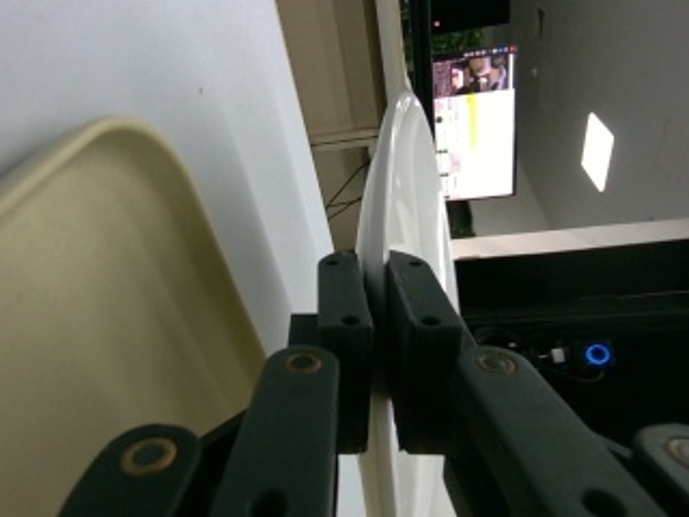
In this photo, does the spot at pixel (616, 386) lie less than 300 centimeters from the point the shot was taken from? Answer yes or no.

Yes

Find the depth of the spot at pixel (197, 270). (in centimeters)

16.7 centimeters

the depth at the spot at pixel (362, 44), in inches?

56.7 inches

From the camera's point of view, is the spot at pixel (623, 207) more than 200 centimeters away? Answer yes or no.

Yes

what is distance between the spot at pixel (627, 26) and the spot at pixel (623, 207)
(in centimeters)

121.7 centimeters

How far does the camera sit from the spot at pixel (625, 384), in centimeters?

132.1 centimeters

